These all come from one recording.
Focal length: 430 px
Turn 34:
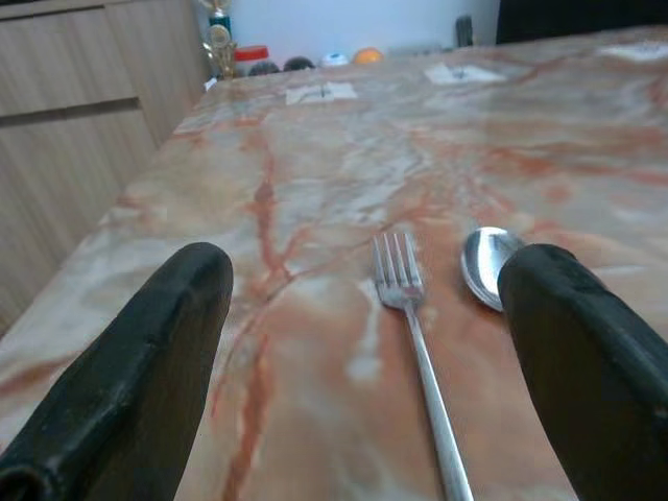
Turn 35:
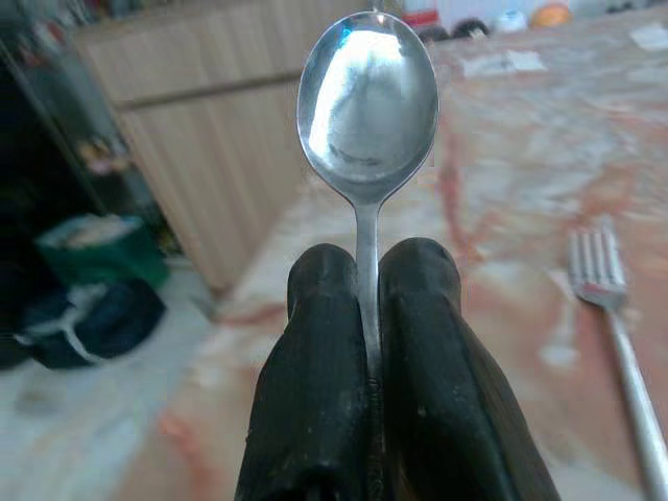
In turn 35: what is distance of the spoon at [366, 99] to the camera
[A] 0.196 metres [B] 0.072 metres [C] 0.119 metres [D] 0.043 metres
[C] 0.119 metres
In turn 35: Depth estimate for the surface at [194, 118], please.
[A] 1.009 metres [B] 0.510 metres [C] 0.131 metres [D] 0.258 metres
[A] 1.009 metres
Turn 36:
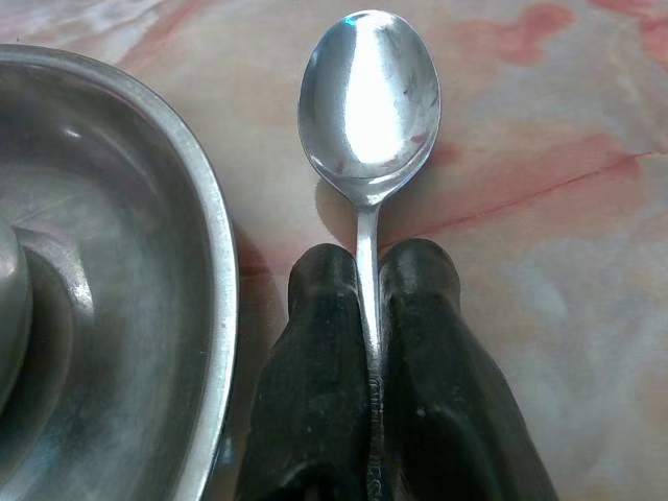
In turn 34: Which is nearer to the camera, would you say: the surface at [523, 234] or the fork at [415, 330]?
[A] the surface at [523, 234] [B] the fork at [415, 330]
[B] the fork at [415, 330]
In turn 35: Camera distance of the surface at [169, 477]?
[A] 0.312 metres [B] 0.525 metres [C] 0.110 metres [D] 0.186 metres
[D] 0.186 metres
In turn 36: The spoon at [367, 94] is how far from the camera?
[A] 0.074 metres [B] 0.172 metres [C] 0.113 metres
[C] 0.113 metres
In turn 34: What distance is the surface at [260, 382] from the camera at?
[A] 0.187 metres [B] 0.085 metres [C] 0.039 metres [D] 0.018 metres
[A] 0.187 metres
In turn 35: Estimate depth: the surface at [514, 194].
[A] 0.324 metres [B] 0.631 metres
[A] 0.324 metres
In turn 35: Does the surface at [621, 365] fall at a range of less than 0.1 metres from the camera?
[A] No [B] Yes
[A] No
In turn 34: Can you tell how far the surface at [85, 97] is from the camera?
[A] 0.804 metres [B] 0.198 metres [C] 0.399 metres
[A] 0.804 metres
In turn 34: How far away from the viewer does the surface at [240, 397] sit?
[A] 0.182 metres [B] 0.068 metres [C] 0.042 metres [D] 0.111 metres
[A] 0.182 metres
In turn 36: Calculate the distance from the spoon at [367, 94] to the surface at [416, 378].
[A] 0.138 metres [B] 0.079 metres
[B] 0.079 metres
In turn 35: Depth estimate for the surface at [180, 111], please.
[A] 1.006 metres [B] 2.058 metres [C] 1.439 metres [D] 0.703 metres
[A] 1.006 metres
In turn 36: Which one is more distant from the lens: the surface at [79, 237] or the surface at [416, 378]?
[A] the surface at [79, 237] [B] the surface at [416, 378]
[A] the surface at [79, 237]
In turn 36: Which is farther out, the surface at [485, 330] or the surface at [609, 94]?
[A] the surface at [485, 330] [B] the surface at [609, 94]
[B] the surface at [609, 94]
